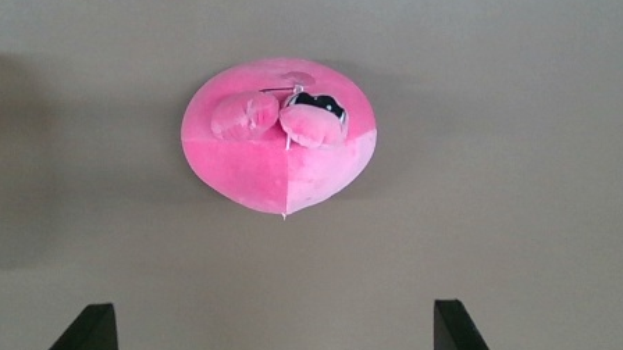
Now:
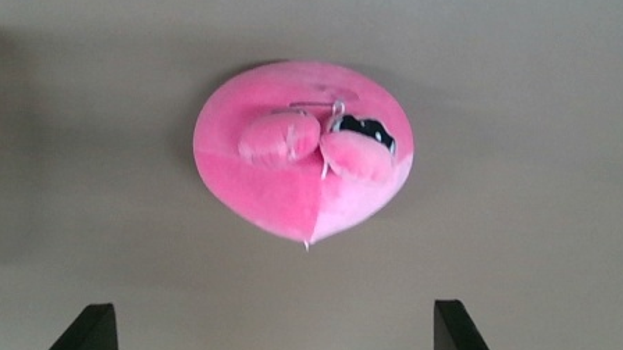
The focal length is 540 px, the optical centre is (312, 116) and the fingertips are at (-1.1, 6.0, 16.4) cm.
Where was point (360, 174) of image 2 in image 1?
[313, 138]
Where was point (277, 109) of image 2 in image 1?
[244, 93]
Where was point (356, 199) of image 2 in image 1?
[321, 168]
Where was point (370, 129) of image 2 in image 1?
[322, 103]
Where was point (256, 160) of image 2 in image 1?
[225, 134]
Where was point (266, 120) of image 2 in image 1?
[231, 99]
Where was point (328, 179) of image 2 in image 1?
[292, 150]
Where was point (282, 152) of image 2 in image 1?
[244, 123]
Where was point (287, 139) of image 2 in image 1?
[247, 111]
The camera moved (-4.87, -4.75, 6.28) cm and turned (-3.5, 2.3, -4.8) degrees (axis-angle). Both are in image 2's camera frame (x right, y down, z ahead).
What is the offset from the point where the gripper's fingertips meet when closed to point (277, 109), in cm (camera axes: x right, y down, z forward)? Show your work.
Same point in image 1: (244, 93)
Lens distortion: small
With the camera's turn undone = (244, 93) rotated by (3.5, -2.3, 4.8) degrees = (225, 53)
Shift in y = 53 - 109 = -56 px
Pixels from centre = 53 - 116 = -63 px
Depth = (focal length × move down - pixels from centre × move ahead) / shift = (540 × (-4.75) - (-63) × 6.28) / (-56) = (-2565 - (-395.64)) / (-56) = -2169.36 / (-56) = 38.7 cm
Right of the camera = (x - centre x) × depth / focal length = (277 - 312) × 38.7 / 540 = -2.5 cm
Down from the camera = (y - centre y) × depth / focal length = (109 - 116) × 38.7 / 540 = -0.5 cm
From the fingertips = (right, down, depth) - fingertips = (-2.5, -0.5, 38.7) - (-1.1, 6.0, 16.4) = (-1.4, -6.5, 22.3) cm
Is that point where the fingertips would close? no
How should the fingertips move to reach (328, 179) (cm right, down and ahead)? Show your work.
Same point in image 1: (292, 150)
Lens distortion: small
With the camera's turn undone = (292, 150) rotated by (3.5, -2.3, 4.8) degrees = (269, 114)
Shift in y = 114 - 179 = -65 px
Pixels from centre = 114 - 116 = -2 px
Depth = (focal length × move down - pixels from centre × move ahead) / shift = (540 × (-4.75) - (-2) × 6.28) / (-65) = (-2565 - (-12.56)) / (-65) = -2552.44 / (-65) = 39.3 cm
Right of the camera = (x - centre x) × depth / focal length = (328 - 312) × 39.3 / 540 = 1.2 cm
Down from the camera = (y - centre y) × depth / focal length = (179 - 116) × 39.3 / 540 = 4.6 cm
From the fingertips = (right, down, depth) - fingertips = (1.2, 4.6, 39.3) - (-1.1, 6.0, 16.4) = (2.3, -1.4, 22.9) cm
Is that point where the fingertips would close? no
